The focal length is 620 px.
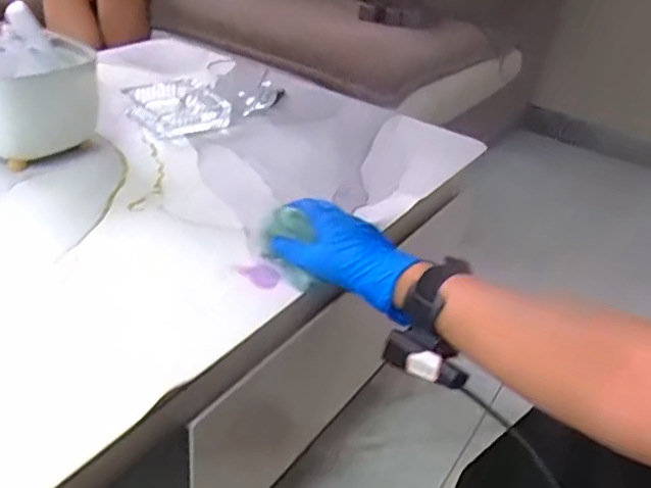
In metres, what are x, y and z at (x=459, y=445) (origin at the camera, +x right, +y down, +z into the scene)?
(0.214, 0.321, 0.981)

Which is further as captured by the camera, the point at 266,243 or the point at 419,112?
the point at 419,112

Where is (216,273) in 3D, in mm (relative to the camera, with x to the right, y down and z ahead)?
(-105, 28, 598)

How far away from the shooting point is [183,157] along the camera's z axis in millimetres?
836

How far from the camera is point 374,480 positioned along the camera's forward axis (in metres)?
1.012

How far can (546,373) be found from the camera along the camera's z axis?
0.412 meters

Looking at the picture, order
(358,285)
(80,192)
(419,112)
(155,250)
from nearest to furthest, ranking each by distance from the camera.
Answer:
1. (358,285)
2. (155,250)
3. (80,192)
4. (419,112)

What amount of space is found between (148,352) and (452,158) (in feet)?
2.210

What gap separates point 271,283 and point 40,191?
307mm

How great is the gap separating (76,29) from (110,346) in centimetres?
160.3

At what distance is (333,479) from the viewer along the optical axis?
1.024 meters

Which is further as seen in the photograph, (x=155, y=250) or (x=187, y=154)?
(x=187, y=154)

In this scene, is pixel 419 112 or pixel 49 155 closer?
pixel 49 155

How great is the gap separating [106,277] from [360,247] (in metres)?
0.243

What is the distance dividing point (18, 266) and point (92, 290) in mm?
84

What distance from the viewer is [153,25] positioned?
6.564ft

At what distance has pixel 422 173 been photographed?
3.654ft

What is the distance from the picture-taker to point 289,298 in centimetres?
59.3

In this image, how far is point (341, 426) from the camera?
1004 millimetres

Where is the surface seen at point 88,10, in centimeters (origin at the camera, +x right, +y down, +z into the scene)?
(-70.2, -69.0, 182.6)

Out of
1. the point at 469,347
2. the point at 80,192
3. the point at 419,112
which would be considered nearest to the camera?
the point at 469,347

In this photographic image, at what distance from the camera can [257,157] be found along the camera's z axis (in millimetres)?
856

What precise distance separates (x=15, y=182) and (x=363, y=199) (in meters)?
0.423
